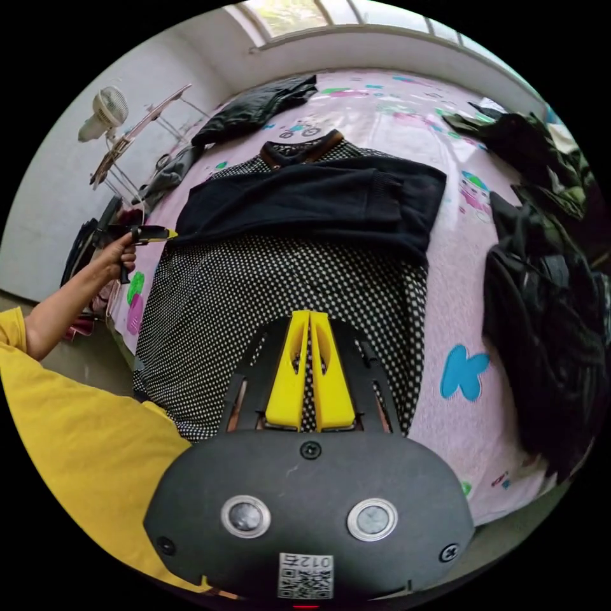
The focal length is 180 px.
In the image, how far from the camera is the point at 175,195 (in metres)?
0.554

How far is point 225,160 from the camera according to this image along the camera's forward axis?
20.08 inches

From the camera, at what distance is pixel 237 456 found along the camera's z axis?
4.2 cm

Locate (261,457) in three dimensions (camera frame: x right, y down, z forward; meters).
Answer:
(-0.014, 0.043, 0.042)

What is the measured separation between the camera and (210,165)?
0.531 m

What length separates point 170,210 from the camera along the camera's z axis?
0.537 metres

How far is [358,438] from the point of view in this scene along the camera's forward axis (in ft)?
0.157

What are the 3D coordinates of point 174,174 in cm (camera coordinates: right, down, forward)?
(-58.9, -60.7, 51.7)

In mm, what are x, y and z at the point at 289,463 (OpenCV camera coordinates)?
(-5, 44, 42)

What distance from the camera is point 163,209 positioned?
22.07 inches

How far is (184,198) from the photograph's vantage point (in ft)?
1.721

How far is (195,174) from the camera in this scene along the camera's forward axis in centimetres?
55.1
